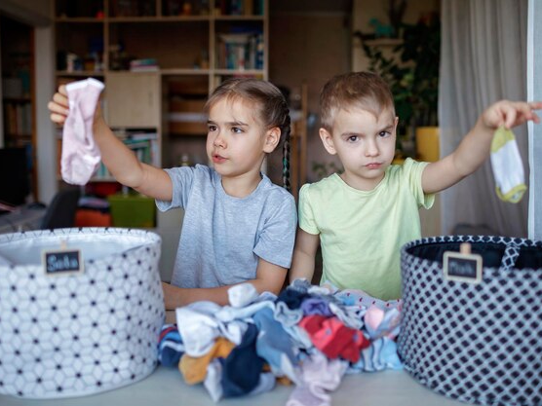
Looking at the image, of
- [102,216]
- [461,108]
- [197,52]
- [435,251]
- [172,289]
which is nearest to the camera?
[435,251]

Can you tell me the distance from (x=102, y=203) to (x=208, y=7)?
1972 millimetres

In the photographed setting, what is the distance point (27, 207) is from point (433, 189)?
3888 mm

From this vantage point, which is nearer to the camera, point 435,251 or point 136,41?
point 435,251

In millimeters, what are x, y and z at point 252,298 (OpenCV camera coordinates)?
(-27, 142, 883)

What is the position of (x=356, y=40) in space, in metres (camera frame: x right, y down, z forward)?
(0.76, -1.45, 5.29)

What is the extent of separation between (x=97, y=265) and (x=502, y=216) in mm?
2622

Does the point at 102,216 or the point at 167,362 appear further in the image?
the point at 102,216

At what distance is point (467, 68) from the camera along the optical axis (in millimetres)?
3087

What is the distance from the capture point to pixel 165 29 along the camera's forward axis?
5948mm

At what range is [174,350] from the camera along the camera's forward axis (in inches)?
33.8

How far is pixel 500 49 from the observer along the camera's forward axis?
2.54m

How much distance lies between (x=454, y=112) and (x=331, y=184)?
232cm

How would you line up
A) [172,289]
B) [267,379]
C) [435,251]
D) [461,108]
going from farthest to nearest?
[461,108] → [172,289] → [435,251] → [267,379]

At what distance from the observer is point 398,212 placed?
1.20 meters

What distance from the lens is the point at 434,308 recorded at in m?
0.78

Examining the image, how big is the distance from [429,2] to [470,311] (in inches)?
193

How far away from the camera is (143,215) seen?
5.03 meters

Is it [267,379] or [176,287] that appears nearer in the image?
[267,379]

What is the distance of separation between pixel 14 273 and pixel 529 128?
34.9 inches

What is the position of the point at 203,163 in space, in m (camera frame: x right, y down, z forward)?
(-0.68, -0.40, 5.95)

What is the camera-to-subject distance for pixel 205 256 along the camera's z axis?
4.22 feet

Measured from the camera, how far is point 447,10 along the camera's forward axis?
3.36 metres
